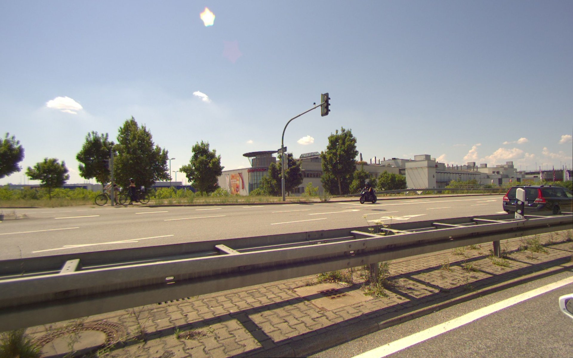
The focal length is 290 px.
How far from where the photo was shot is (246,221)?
10.5 m

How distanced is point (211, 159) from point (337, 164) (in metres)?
15.6

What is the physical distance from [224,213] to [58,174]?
44.7 m

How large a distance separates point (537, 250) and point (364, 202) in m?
14.2

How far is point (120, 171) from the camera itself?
97.5 ft

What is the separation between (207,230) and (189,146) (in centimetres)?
3242

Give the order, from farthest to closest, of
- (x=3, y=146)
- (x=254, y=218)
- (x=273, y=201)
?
1. (x=3, y=146)
2. (x=273, y=201)
3. (x=254, y=218)

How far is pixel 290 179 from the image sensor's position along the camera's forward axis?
129 feet

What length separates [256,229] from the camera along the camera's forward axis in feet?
29.4

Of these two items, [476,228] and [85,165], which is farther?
[85,165]

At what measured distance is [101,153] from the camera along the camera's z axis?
35.7 meters

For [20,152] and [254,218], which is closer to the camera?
[254,218]

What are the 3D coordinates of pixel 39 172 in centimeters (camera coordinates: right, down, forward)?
(-3635, -125, 4292)

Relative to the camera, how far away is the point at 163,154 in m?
31.6

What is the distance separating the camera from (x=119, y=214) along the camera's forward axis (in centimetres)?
1212

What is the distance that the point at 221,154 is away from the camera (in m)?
39.8

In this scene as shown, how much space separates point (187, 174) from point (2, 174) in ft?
72.2

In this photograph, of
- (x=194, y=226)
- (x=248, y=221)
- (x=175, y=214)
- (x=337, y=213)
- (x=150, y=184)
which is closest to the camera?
(x=194, y=226)

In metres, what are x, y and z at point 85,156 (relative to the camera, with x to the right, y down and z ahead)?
(-24.18, -2.85, 35.02)

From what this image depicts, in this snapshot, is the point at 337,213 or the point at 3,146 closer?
the point at 337,213

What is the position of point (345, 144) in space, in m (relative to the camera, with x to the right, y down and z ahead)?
(6.54, -4.01, 33.78)

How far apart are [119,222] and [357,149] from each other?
94.7ft

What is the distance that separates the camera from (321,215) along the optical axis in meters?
12.5
